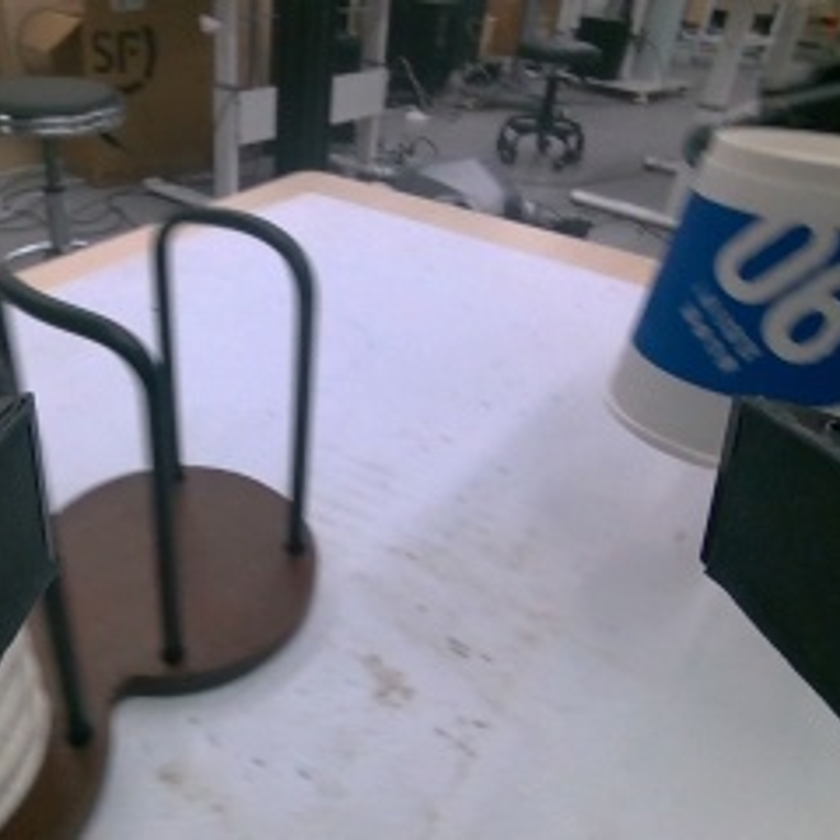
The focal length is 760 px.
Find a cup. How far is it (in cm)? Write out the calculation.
Pixel: (768, 295)
Edge pixels: (704, 463), (834, 138)
Size in the image = √((834 − 704)² + (463 − 138)²) = 350 px
True size ≈ 10.0 cm
Depth = focal length × true size / size in the image = 760 × 10.0 / 350 = 21.7 cm
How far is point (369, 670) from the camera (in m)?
0.260
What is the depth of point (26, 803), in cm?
20.3
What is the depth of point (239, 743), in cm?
23.4
